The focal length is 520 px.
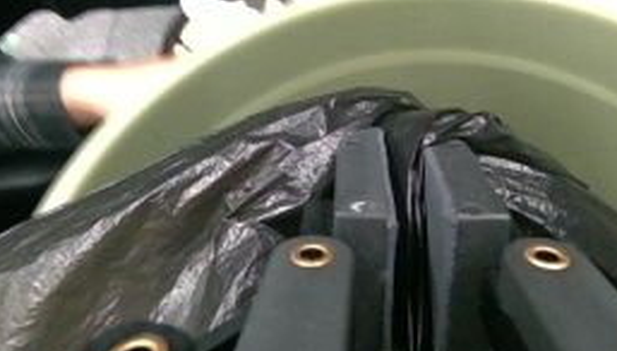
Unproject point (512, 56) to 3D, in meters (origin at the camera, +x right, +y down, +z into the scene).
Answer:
(0.077, -0.045, 0.188)

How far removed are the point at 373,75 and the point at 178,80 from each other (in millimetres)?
76

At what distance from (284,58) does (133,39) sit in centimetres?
148.3

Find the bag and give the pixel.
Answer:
(135, 241)

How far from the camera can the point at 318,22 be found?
188mm

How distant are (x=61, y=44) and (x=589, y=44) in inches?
66.09

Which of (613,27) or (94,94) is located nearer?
(613,27)

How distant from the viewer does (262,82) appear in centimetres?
19.8

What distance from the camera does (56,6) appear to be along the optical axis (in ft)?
4.173

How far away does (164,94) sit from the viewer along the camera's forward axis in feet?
0.577

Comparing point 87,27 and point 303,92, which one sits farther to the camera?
point 87,27

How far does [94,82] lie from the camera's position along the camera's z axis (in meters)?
0.377

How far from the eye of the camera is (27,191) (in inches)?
17.15

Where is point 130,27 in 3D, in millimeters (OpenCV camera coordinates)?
(-532, -446, 1574)

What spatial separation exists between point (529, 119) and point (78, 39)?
163.1 cm

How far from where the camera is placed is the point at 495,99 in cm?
20.4

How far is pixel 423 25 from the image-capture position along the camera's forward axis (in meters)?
0.189

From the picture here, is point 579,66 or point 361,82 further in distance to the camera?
point 361,82
